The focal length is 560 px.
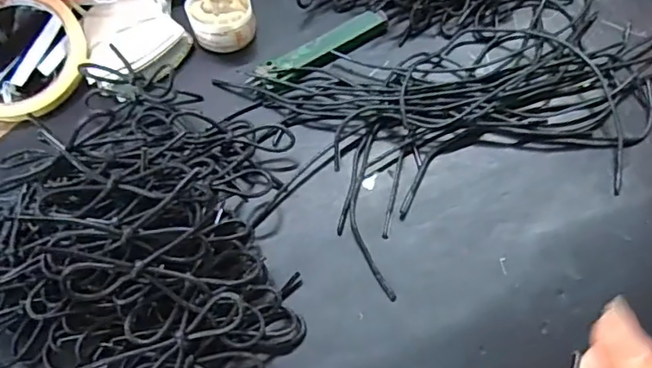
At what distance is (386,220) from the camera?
1.076 ft

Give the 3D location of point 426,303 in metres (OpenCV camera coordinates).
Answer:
(0.054, 0.064, 0.300)

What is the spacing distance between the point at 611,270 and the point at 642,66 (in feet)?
0.487

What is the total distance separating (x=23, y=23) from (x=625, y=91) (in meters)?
0.419

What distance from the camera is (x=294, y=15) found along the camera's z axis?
422 millimetres

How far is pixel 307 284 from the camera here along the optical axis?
0.313 metres

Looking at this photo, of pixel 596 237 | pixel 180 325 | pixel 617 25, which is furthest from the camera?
pixel 617 25

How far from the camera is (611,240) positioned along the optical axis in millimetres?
308

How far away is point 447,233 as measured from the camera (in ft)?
1.054

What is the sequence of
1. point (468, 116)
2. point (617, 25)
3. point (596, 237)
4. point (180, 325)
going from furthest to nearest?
1. point (617, 25)
2. point (468, 116)
3. point (596, 237)
4. point (180, 325)

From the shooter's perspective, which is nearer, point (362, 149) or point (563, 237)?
point (563, 237)

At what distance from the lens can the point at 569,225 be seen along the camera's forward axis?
12.36 inches

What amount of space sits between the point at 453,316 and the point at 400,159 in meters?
0.101

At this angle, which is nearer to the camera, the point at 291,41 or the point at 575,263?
the point at 575,263

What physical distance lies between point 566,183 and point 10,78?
36.5 centimetres

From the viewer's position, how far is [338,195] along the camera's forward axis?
0.337m

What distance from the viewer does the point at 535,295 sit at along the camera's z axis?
29.5 centimetres

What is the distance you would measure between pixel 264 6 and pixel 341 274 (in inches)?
8.84

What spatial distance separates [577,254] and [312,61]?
20.7cm

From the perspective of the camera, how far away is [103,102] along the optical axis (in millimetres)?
378

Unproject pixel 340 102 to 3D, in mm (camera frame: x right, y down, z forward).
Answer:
(10, -53, 363)

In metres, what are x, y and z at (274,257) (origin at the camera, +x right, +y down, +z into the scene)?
(-0.029, 0.042, 0.321)

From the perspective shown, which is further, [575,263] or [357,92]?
[357,92]
